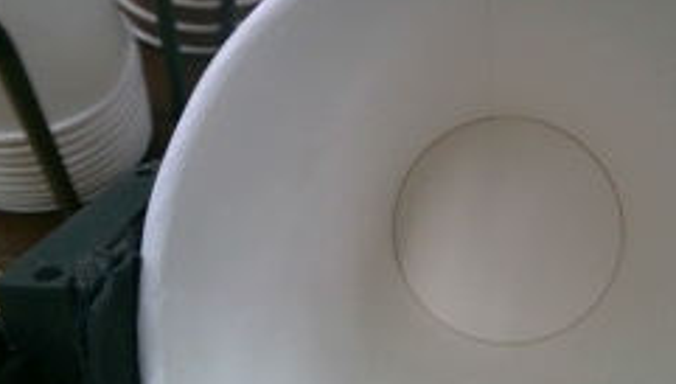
Q1. So how far away from us is point (237, 228) in this picture (centimetres)? Reply in plain English.
A1. About 8 cm from the camera.

Q2. Tell me the distance from the viewpoint to point (21, 141). Give it in centimetres. Reply in plain English.
A2. Point (21, 141) sits about 20 cm away.

Q3. From where this photo was taken, how far away is point (54, 365) (centimetres)? Reply in plain English.
A3. 7 cm, roughly.

Q4. I'm wondering how far point (248, 368) is from point (237, 228). Give it in centimetres. Reply in plain English.
A4. The distance is about 2 cm.

Q5. Where along the depth axis is point (107, 276), counting from the camera (centimetres)? Reply in plain English.
A5. Estimated at 7 cm.

Q6. Estimate depth: point (248, 368). Give it in centimetres. Reply in plain English.
A6. 8 cm.

Q7. i need the depth for point (46, 270)
Give it in centimetres. Reply in plain English.
A7. The depth is 7 cm.

Q8. Distance of point (4, 141) from the lens (centimetres)? Reply in plain English.
A8. Looks like 20 cm.

